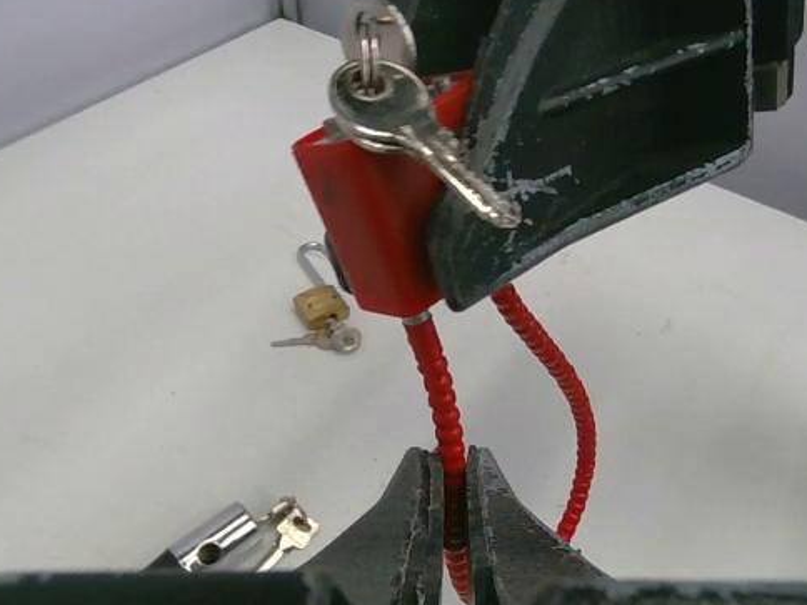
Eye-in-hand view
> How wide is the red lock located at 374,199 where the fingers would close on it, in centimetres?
That'd be about 2.0 cm.
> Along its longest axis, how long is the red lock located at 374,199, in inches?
Roughly 1.1 in.
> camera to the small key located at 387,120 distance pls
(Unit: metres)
Looks like 0.095 m.
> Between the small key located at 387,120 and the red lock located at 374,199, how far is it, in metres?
About 0.012 m, straight-line.
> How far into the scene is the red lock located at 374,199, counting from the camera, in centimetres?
I'd estimate 10.0 cm.
